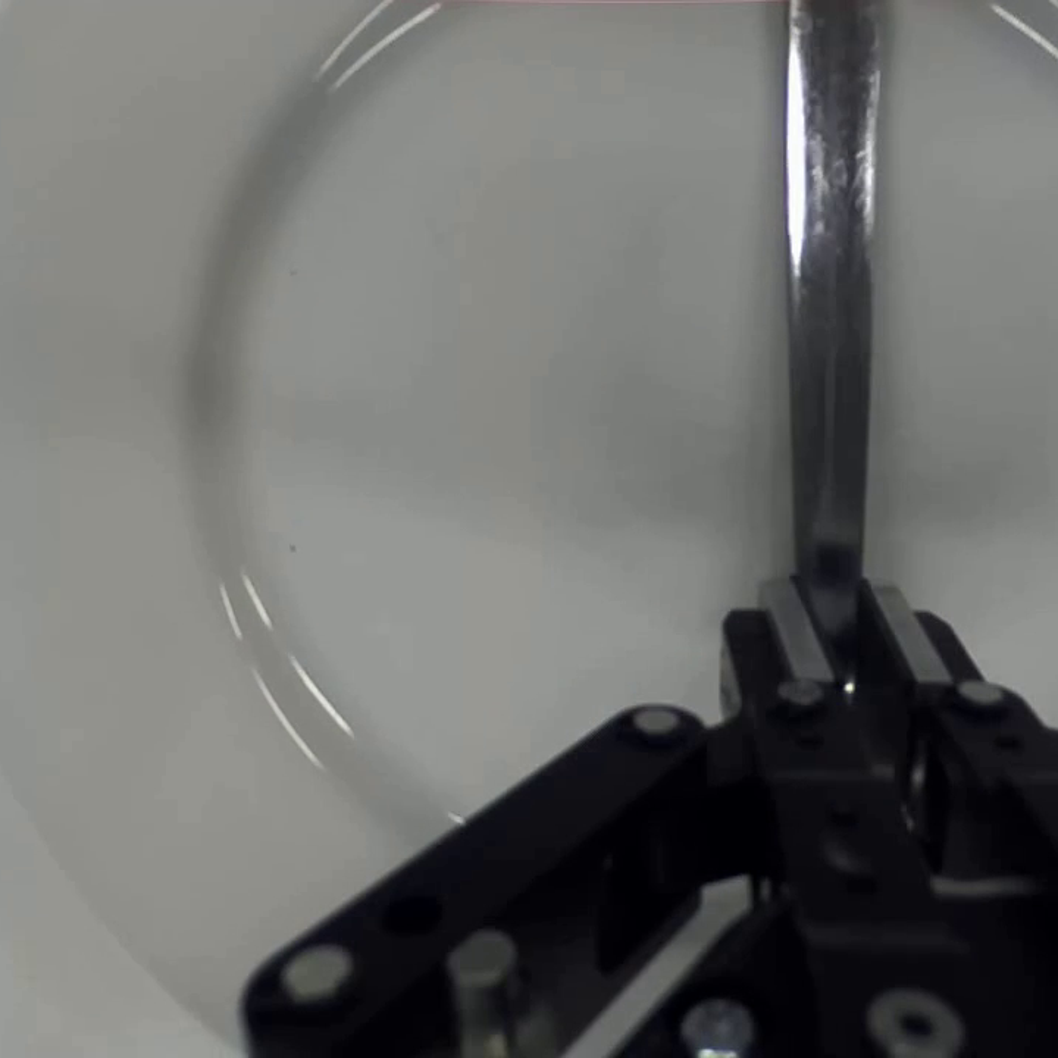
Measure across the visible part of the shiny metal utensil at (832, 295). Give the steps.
True size ~ 1.4 cm
Opposite edges: (788, 295), (872, 296)
Size in the image = sqrt((872 - 788)**2 + (296 - 295)**2) = 84 px
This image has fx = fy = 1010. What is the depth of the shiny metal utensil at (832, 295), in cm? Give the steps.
Distance = focal length * true size / size in the image = 1010 * 1.4 / 84 = 16.8 cm
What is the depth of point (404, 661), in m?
0.179
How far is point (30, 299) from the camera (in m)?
0.174
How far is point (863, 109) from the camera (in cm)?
16.9
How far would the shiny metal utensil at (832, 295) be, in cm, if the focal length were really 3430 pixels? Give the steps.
Distance = focal length * true size / size in the image = 3430 * 1.4 / 84 = 57.2 cm
